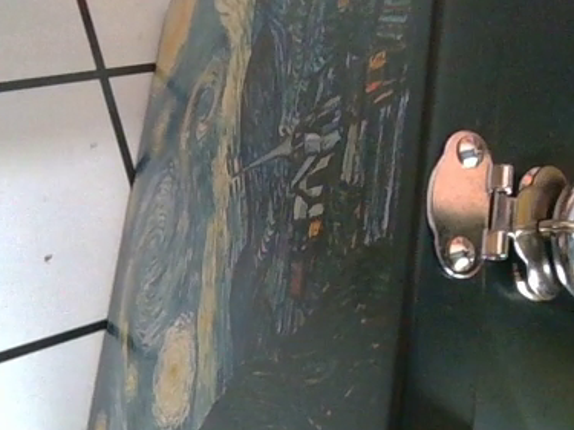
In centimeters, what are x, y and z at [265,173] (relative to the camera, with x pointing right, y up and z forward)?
(-0.5, 1.0, 14.7)

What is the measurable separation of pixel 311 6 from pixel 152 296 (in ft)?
0.341

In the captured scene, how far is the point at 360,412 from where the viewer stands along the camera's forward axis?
0.094 metres

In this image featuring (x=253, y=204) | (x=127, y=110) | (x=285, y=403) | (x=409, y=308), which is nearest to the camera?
(x=409, y=308)

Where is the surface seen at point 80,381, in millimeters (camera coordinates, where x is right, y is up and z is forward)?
(-81, -65, 231)

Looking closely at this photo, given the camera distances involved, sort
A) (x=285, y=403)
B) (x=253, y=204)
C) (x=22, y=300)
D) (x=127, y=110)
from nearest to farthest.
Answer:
(x=285, y=403) < (x=253, y=204) < (x=22, y=300) < (x=127, y=110)

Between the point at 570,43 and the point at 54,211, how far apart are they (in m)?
0.189

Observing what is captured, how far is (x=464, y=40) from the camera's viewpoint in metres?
0.106

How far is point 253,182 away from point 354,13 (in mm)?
46

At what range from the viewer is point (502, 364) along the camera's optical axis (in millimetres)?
101

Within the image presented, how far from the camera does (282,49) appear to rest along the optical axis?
156mm

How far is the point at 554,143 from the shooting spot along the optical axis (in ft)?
0.380

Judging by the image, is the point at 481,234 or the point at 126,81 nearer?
the point at 481,234

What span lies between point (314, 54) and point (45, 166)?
0.465ft

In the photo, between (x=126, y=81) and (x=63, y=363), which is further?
(x=126, y=81)

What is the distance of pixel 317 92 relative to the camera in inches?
5.27

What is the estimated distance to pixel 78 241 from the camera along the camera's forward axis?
23.9cm

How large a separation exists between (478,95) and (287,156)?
48 millimetres

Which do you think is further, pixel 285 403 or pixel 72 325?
pixel 72 325

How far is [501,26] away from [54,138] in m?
0.184

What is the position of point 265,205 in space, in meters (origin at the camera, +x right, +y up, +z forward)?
(-0.005, 0.002, 0.142)

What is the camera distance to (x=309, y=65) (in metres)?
0.141

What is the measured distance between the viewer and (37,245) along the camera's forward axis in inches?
9.11
